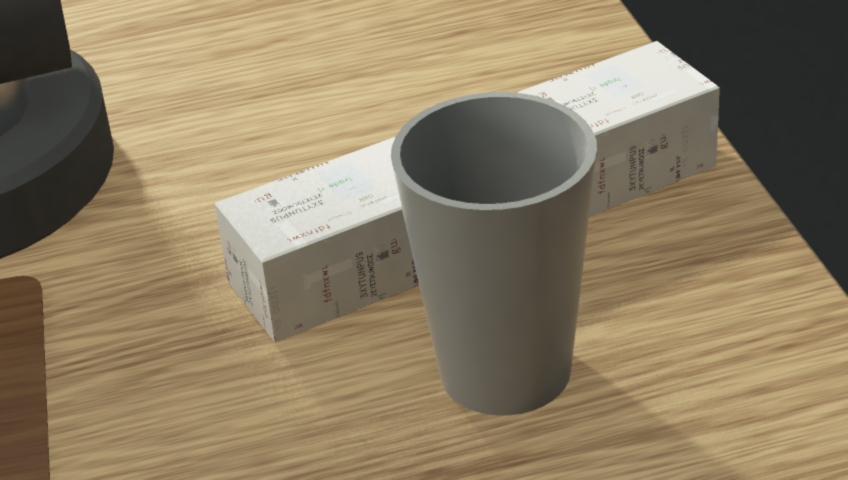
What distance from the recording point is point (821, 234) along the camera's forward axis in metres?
1.80

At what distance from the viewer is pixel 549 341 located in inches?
22.93

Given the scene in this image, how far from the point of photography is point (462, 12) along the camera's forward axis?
2.674 feet

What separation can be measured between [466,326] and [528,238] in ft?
0.14

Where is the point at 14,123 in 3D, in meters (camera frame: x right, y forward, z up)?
(-0.162, 0.700, 0.046)

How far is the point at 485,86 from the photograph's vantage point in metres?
0.76

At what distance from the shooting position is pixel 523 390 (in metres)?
0.59

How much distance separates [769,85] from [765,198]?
136.7 centimetres

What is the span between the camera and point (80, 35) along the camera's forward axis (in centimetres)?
82.2

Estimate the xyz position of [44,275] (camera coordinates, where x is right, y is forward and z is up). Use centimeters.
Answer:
(-14.6, 68.0, -1.4)

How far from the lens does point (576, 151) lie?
57.4 centimetres

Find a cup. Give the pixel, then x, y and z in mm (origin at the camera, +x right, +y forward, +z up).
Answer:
(502, 252), at (24, 548, -4)

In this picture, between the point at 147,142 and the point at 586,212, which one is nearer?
the point at 586,212

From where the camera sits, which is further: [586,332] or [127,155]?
[127,155]

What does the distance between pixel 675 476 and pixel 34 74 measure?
0.958 feet

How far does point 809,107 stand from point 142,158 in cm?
136.1

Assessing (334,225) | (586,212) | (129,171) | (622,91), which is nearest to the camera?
(586,212)

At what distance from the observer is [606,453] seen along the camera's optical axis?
0.58 metres
